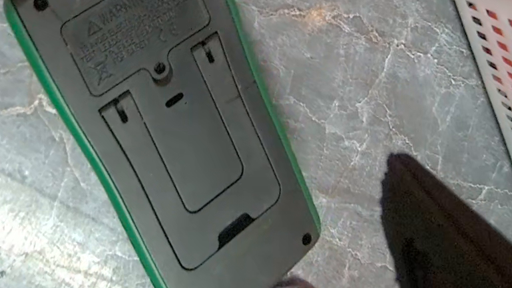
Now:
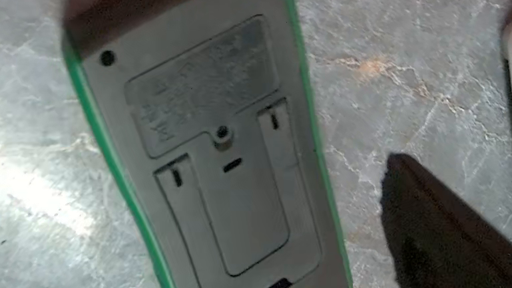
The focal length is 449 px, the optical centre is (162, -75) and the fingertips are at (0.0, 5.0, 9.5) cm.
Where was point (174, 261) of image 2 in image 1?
[130, 198]
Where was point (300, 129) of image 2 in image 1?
[236, 62]
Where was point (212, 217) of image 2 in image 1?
[162, 152]
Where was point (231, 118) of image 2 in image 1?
[166, 54]
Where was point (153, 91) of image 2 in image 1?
[88, 32]
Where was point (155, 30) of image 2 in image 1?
out of view
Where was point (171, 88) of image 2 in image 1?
[105, 28]
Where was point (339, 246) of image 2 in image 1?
[297, 178]
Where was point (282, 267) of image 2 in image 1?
[241, 201]
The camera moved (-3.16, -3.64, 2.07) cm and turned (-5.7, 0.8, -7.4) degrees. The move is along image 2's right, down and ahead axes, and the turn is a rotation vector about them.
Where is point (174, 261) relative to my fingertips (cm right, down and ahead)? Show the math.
Match in image 1: (130, 198)
Lens distortion: small
Corrected for the turn = (130, 198) rotated by (5.7, -0.8, 7.4) degrees = (95, 134)
Disparity in y = 134 - 261 = -127 px
Pixels from centre = 134 - (-75) = 209 px
Depth = (focal length * move down - pixels from centre * move ahead) / disparity = (449 * (-3.64) - 209 * 2.07) / (-127) = (-1634.36 - 432.63) / (-127) = -2066.99 / (-127) = 16.3 cm
Right of the camera ~ 0.4 cm
Down from the camera ~ 11.5 cm
Offset = (right, down, depth) - fingertips = (0.4, 11.5, 16.3) - (0.0, 5.0, 9.5) = (0.4, 6.5, 6.8) cm
If I closed now, would that point be between the fingertips? no
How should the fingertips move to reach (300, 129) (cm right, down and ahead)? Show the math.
Match in image 1: (236, 62)
Lens distortion: small
Corrected for the turn = (236, 62) rotated by (5.7, -0.8, 7.4) degrees = (213, 22)
Disparity in y = 22 - 129 = -107 px
Pixels from centre = 22 - (-75) = 97 px
Depth = (focal length * move down - pixels from centre * move ahead) / disparity = (449 * (-3.64) - 97 * 2.07) / (-107) = (-1634.36 - 200.79) / (-107) = -1835.15 / (-107) = 17.2 cm
Right of the camera ~ 5.3 cm
Down from the camera ~ 7.3 cm
Offset = (right, down, depth) - fingertips = (5.3, 7.3, 17.2) - (0.0, 5.0, 9.5) = (5.3, 2.3, 7.7) cm
If I closed now, would that point be between the fingertips? no
